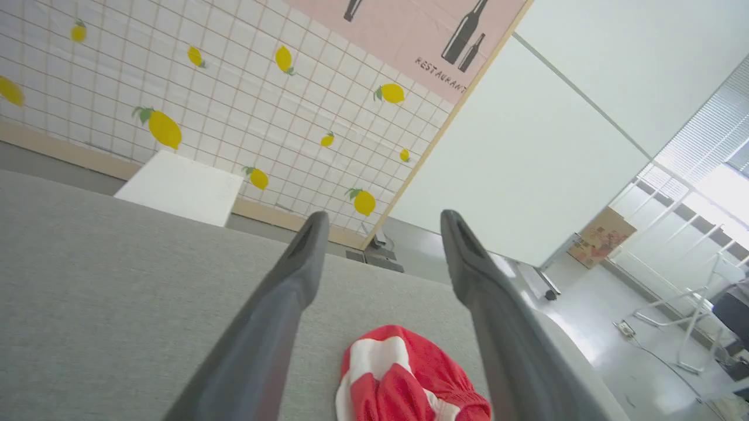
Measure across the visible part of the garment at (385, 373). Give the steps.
Actual span: about 12.8 cm
Edge pixels: (341, 373), (464, 373)
Span in the image = 464 - 341 = 123 px
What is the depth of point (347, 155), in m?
0.856
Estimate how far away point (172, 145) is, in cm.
75.8
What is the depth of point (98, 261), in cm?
26.3
